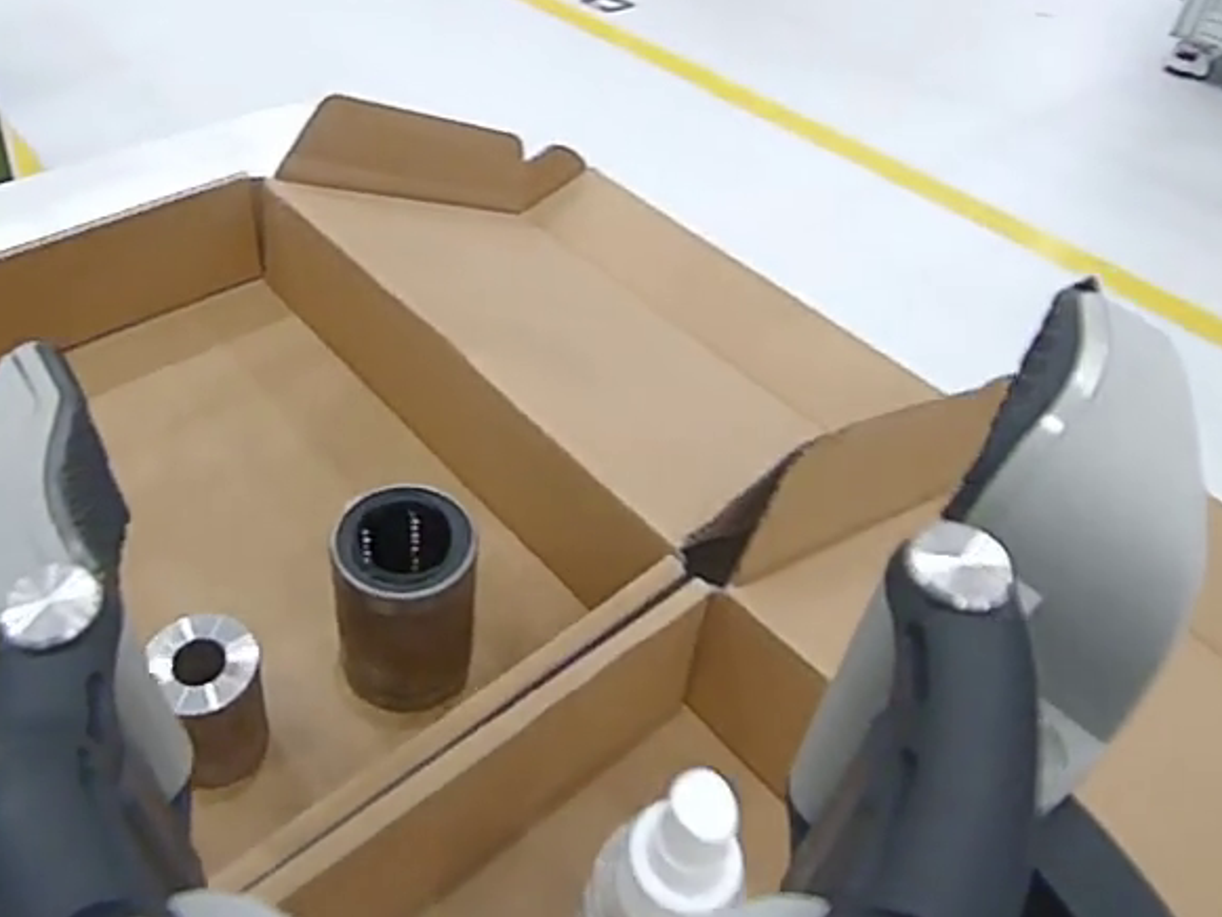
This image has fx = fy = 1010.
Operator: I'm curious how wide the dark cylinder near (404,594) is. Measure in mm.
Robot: 47 millimetres
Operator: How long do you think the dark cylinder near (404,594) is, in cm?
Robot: 8.4 centimetres
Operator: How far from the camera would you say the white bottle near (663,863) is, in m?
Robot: 0.226 metres
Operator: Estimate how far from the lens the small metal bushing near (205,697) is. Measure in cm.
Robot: 32.6 centimetres
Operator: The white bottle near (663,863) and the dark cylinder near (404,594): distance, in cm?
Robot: 13.7 centimetres
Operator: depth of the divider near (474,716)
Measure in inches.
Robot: 12.2 inches
